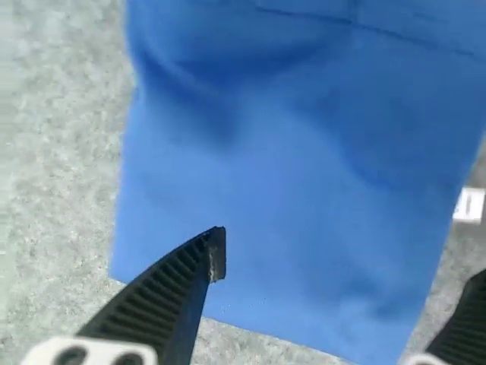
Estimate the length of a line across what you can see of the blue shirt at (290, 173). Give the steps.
Actual size ≈ 16.5 cm
Opposite edges: (122, 163), (462, 185)
Size in the image = sqrt((462 - 122)^2 + (185 - 163)^2) = 341 px
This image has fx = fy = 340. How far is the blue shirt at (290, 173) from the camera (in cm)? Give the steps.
Depth = focal length * actual size / size in the image = 340 * 16.5 / 341 = 16.5 cm
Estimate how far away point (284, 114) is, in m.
0.158
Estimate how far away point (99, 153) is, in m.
0.177
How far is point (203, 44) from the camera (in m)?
0.153
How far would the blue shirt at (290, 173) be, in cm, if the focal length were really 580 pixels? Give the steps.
Depth = focal length * actual size / size in the image = 580 * 16.5 / 341 = 28.1 cm
